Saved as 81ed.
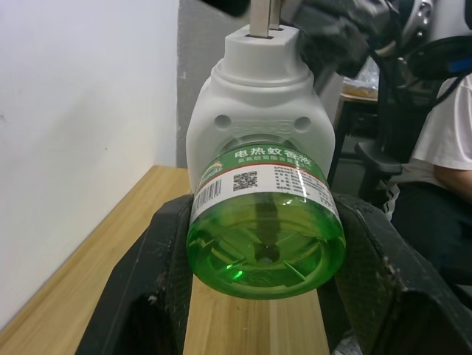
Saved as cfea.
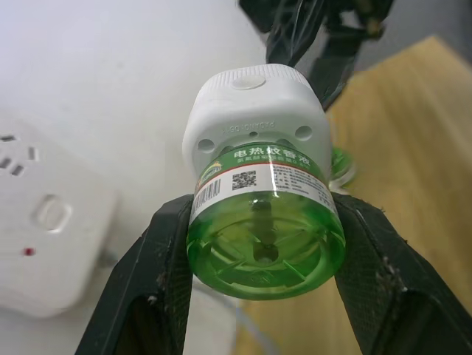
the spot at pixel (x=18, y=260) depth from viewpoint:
13.7 centimeters
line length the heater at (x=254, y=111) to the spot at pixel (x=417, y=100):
39.7 centimeters
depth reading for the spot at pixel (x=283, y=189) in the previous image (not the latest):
7.0 centimeters
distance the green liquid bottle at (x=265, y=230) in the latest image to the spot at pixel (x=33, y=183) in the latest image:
14.9 centimeters
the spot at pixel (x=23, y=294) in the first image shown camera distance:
27.3 centimeters
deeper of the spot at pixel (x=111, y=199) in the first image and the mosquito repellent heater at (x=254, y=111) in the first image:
The spot at pixel (x=111, y=199) in the first image
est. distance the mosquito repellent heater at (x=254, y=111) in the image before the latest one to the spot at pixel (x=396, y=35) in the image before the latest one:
22.3 centimeters
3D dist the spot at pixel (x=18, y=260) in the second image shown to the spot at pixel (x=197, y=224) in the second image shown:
11.6 centimeters
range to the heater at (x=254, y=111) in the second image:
8.9 centimeters
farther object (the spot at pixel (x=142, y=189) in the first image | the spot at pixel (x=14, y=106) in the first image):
The spot at pixel (x=142, y=189) in the first image
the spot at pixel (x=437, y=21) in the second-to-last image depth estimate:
24.0 centimeters
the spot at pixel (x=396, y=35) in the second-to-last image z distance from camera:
24.5 centimeters
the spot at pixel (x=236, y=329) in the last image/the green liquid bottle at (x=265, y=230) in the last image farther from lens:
The spot at pixel (x=236, y=329) in the last image
